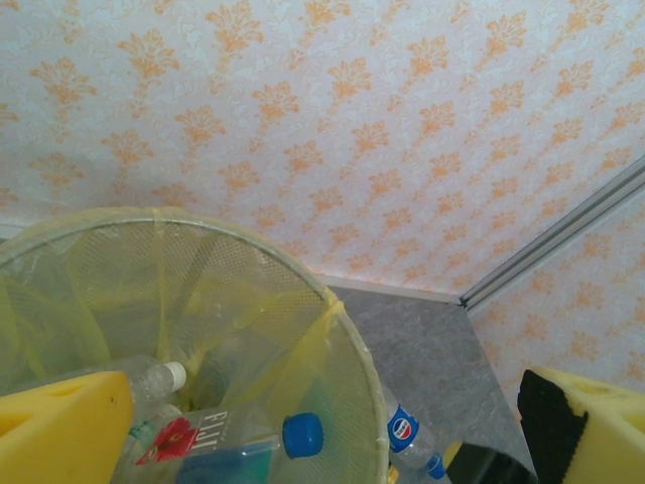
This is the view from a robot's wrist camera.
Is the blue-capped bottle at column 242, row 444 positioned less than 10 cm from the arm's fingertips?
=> no
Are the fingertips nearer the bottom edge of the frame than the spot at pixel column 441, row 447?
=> no
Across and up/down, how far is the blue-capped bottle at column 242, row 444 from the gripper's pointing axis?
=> left 6.0 cm, then down 19.4 cm
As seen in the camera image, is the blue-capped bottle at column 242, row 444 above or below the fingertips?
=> below
